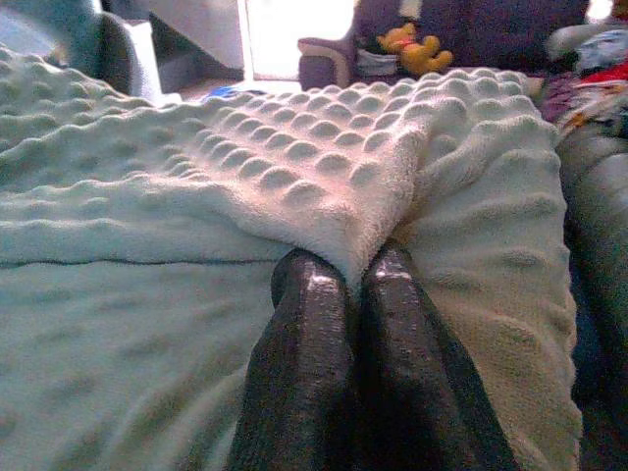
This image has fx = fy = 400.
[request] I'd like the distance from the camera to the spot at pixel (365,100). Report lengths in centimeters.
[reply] 16.6 centimeters
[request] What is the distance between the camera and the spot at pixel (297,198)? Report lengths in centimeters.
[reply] 10.3 centimeters
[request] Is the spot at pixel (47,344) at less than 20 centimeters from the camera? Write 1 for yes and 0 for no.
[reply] 1
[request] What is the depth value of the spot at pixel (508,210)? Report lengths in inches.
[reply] 4.6 inches
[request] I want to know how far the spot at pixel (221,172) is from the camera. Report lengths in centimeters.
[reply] 14.0 centimeters
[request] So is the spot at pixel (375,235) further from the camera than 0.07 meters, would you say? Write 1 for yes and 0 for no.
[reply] 1
